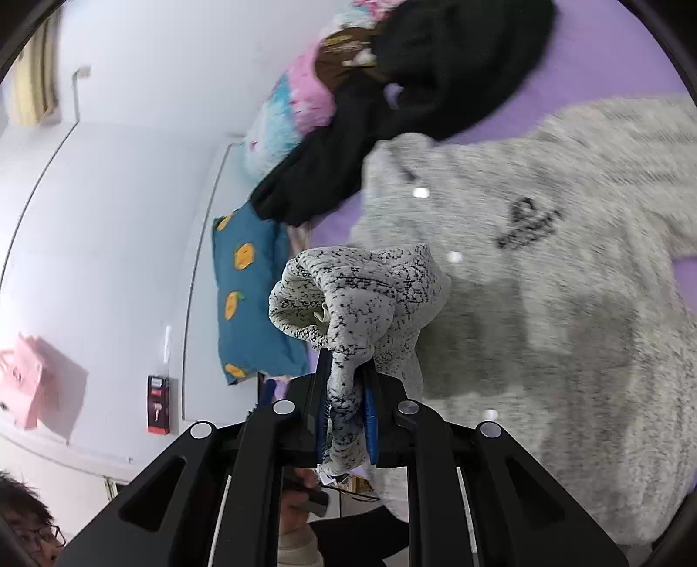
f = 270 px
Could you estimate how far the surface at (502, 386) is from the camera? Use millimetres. It's 249 mm away.
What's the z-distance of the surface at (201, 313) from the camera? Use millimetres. It's about 949 mm away.
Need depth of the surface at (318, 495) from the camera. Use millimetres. Roughly 300 mm.
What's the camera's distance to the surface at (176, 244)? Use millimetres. Estimated at 1011 mm.
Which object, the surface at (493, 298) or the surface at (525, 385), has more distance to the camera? the surface at (493, 298)
